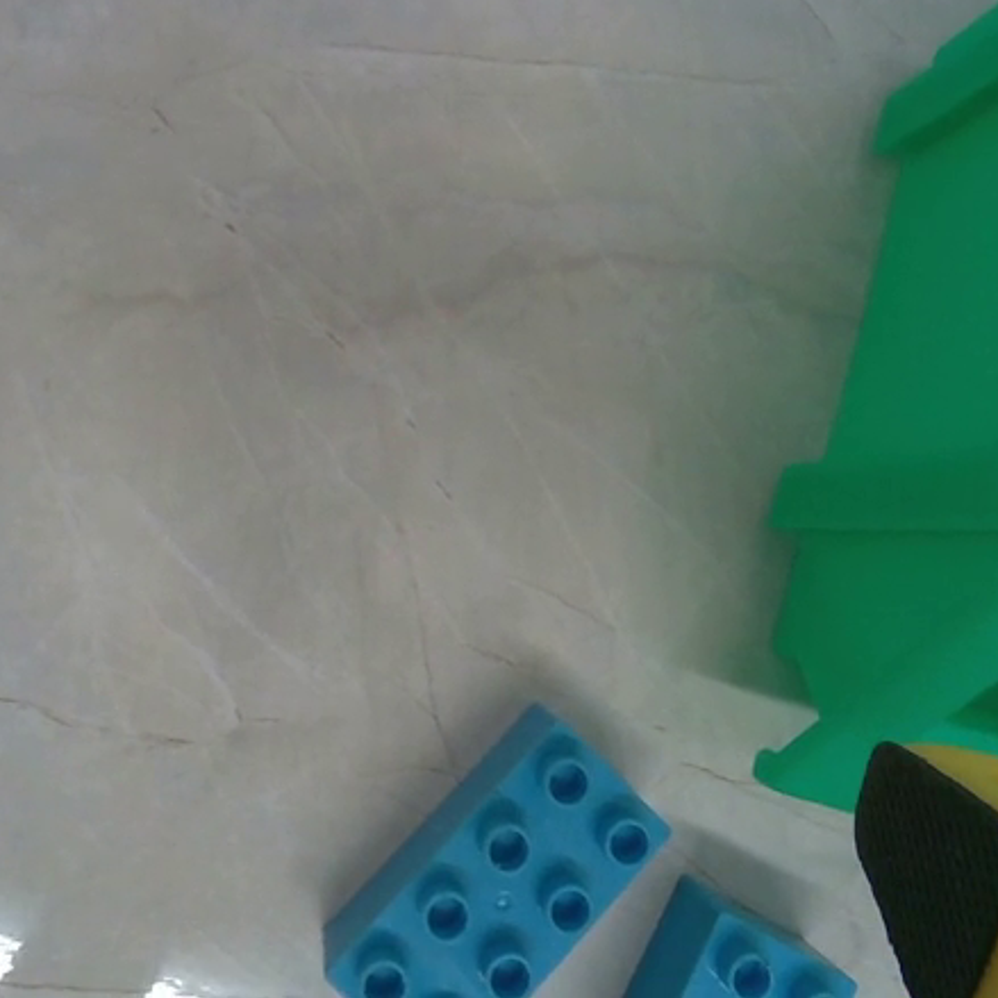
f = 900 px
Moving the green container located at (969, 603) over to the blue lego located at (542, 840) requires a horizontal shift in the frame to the left.
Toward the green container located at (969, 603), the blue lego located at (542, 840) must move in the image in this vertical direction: up.
